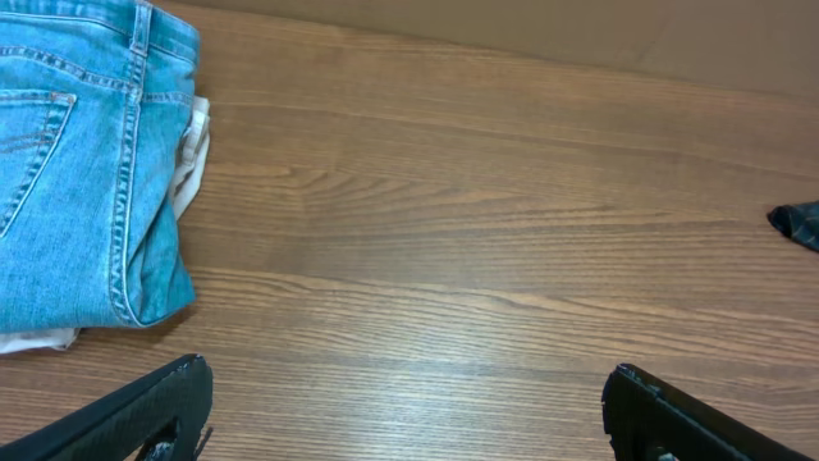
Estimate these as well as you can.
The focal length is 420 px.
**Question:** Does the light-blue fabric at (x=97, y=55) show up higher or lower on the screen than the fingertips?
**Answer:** higher

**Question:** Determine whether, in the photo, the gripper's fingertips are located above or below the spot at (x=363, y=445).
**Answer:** above

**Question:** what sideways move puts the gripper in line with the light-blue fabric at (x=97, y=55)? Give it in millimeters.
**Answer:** 261 to the left

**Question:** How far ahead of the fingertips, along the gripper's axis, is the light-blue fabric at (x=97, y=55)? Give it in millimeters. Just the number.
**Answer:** 300

